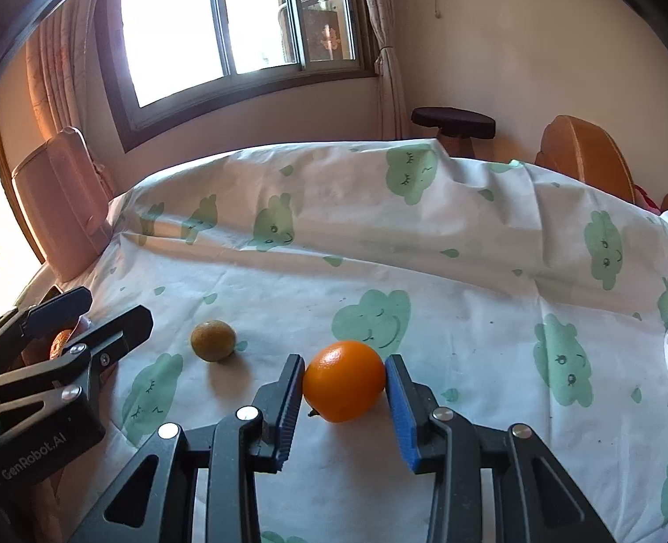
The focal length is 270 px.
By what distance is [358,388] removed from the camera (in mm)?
101

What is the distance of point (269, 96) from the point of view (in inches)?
46.62

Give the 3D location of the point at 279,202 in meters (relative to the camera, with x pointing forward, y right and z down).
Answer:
(0.233, -0.048, -0.061)

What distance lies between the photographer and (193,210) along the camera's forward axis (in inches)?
10.61

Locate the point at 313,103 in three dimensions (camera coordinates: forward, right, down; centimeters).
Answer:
(141.4, -12.8, -102.1)

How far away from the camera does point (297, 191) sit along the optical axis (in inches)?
8.97

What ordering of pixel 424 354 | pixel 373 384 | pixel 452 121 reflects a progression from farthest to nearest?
pixel 452 121, pixel 424 354, pixel 373 384

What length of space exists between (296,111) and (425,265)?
1.515m

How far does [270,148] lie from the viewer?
0.253 metres

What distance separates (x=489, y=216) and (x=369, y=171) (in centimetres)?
10.0

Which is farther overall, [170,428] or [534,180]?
[534,180]

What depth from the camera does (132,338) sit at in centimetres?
9.7

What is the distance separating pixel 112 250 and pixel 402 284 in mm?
381

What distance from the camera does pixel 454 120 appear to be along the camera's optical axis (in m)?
1.410

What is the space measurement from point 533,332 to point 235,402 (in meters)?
0.183

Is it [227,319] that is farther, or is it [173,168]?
[173,168]

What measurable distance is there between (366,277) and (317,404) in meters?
0.102

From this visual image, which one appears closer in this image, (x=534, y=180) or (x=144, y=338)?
(x=144, y=338)

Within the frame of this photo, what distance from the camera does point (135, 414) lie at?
122mm

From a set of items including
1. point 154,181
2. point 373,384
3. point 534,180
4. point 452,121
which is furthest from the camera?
point 452,121

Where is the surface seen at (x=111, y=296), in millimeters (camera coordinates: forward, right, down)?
(217, -240, 21)

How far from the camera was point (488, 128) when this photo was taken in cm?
137.0

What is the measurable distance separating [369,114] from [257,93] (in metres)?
0.992
